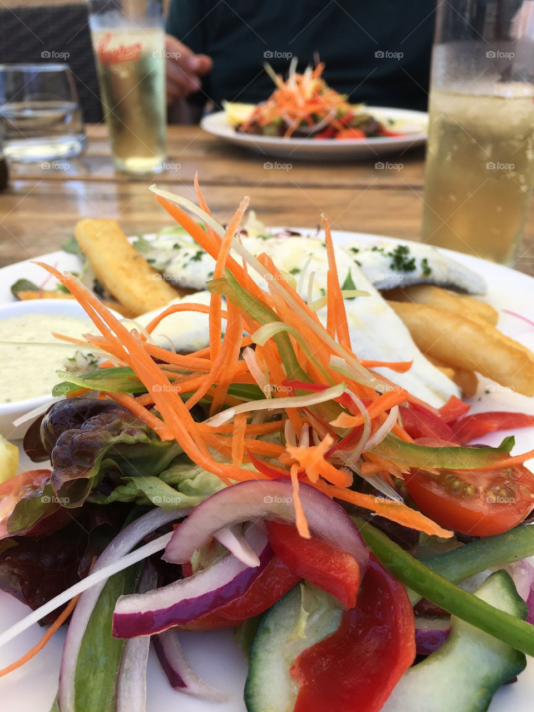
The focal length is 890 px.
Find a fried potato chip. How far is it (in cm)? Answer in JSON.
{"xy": [445, 301], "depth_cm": 44.1}
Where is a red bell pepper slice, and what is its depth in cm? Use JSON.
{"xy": [249, 599], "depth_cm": 28.3}
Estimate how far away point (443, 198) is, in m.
0.527
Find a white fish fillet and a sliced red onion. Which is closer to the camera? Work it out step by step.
White fish fillet: pixel (360, 314), depth ≈ 40.3 cm
Sliced red onion: pixel (267, 509), depth ≈ 28.0 cm
Depths: 28.0 < 40.3
Closer to the camera: sliced red onion
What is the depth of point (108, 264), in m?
0.468
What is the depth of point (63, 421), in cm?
30.7
